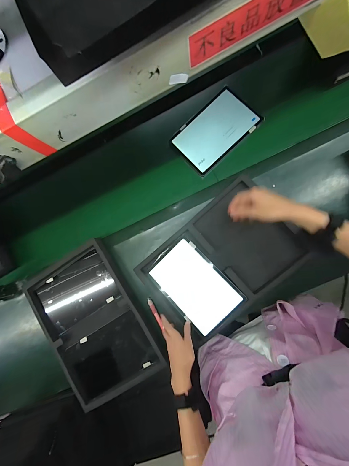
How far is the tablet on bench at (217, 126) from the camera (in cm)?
61.4
